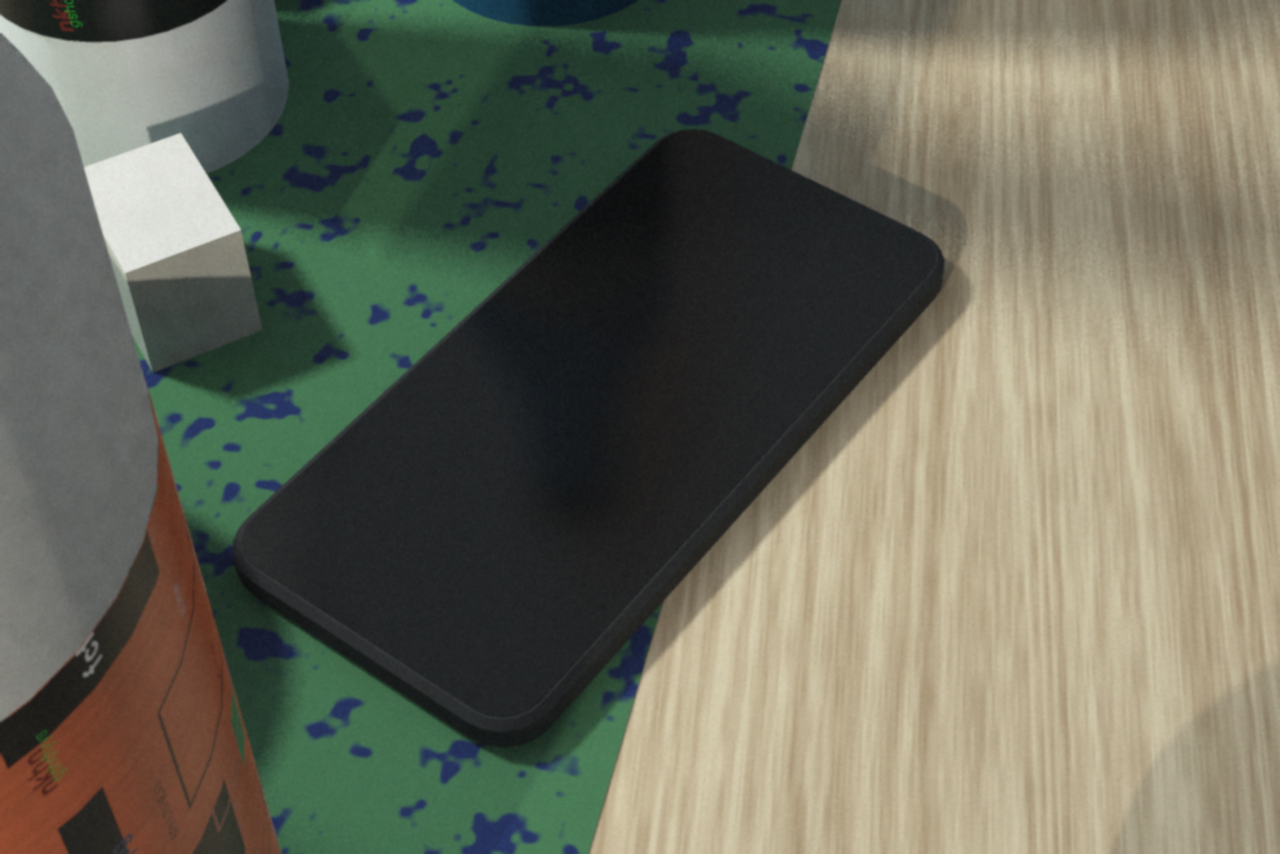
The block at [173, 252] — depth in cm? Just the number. 40.3
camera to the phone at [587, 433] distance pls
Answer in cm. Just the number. 39.9
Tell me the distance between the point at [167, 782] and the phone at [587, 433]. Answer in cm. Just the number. 18.3
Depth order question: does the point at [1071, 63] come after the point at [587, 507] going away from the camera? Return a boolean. true
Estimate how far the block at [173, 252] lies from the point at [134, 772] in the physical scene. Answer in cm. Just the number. 20.3
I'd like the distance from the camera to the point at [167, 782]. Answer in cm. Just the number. 22.4
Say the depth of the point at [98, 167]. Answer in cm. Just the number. 41.9
